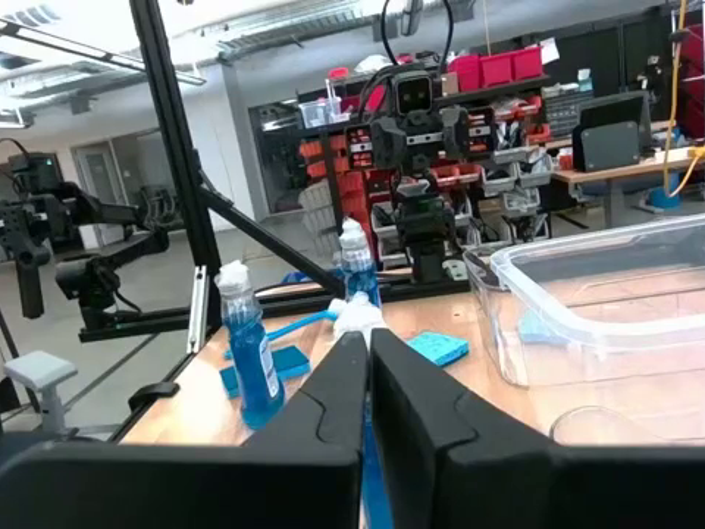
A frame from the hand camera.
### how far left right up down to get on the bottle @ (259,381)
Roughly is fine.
Left 7 cm, down 22 cm

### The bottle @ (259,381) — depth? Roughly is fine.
47 cm

